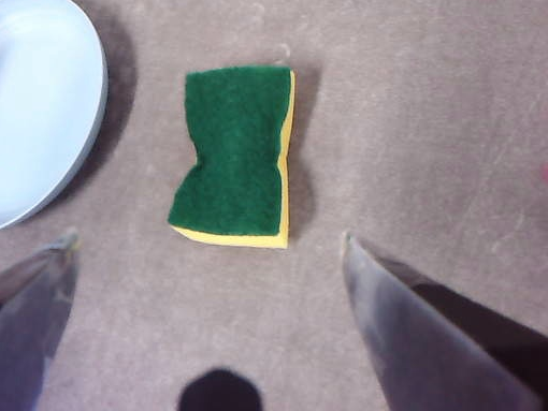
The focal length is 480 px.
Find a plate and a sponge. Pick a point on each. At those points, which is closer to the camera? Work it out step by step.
Plate: at (5, 109), depth ≈ 40.0 cm
Sponge: at (233, 158), depth ≈ 27.2 cm
Depths: 27.2 < 40.0
Closer to the camera: sponge
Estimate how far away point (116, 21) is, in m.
0.39
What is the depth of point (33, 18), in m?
0.40
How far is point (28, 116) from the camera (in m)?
0.39
